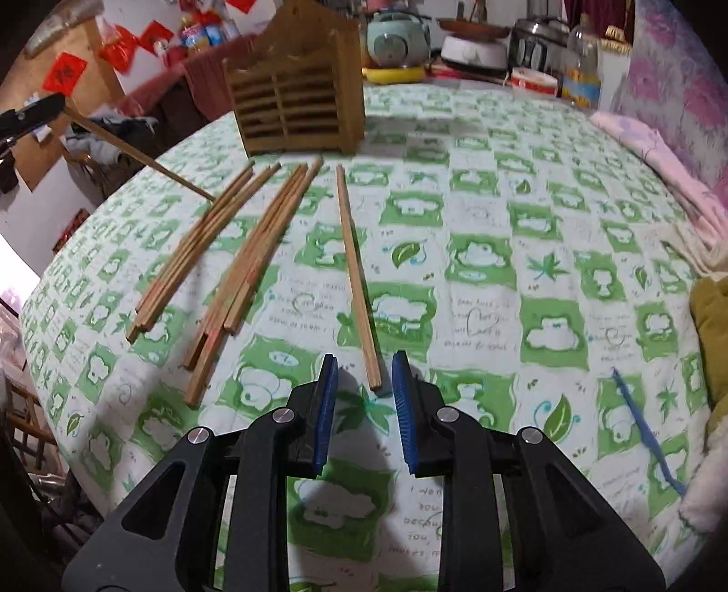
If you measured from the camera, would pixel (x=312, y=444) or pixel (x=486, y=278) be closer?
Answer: Pixel (x=312, y=444).
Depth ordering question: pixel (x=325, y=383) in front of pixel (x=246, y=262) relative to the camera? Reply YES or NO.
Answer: YES.
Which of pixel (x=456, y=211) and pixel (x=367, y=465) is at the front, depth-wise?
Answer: Pixel (x=367, y=465).
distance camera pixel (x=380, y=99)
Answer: 421 millimeters.
